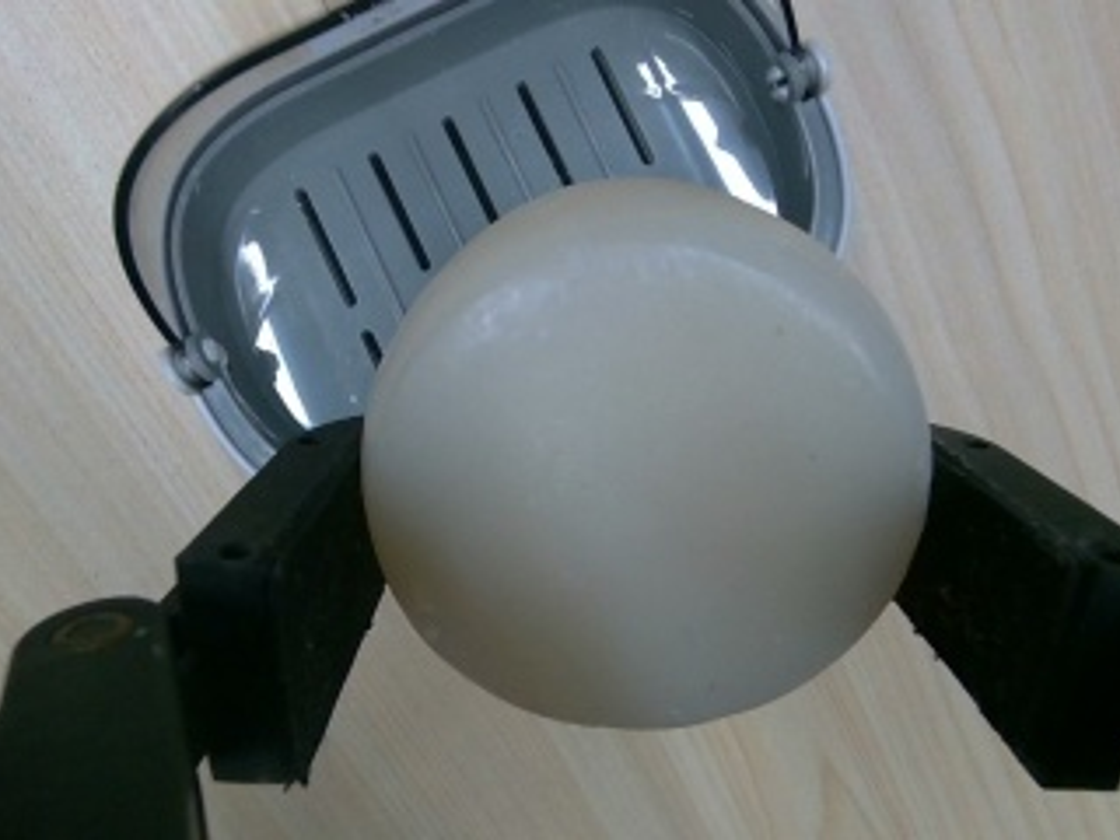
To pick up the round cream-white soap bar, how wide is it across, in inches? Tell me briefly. The breadth of the round cream-white soap bar is about 2.4 inches.
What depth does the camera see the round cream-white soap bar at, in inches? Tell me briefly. The distance from the camera to the round cream-white soap bar is 3.0 inches.
